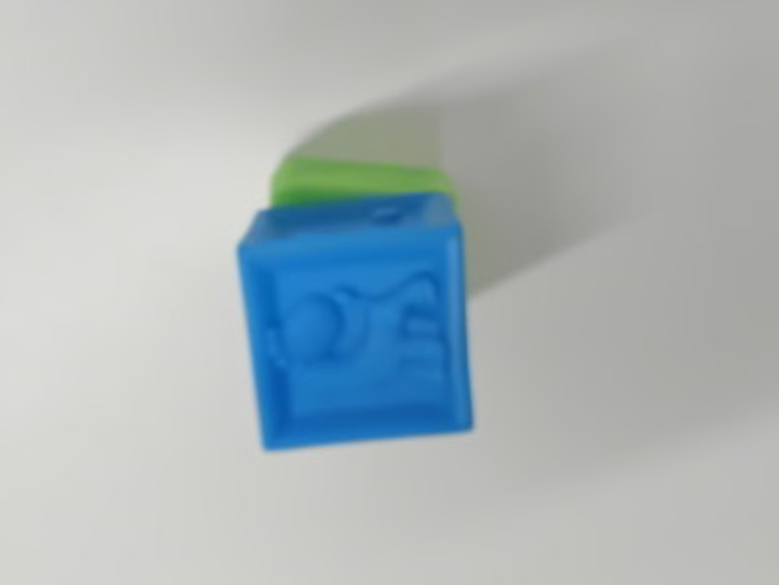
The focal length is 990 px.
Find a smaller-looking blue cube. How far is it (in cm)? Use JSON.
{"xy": [354, 283], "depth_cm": 24.1}
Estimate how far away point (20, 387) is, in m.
0.35
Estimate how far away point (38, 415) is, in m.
0.36
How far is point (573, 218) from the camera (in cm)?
33.5
